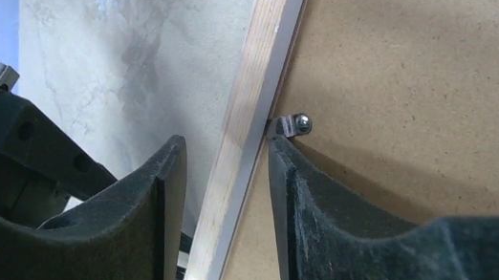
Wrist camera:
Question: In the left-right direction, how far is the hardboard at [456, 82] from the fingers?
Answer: Probably 2.2 inches right.

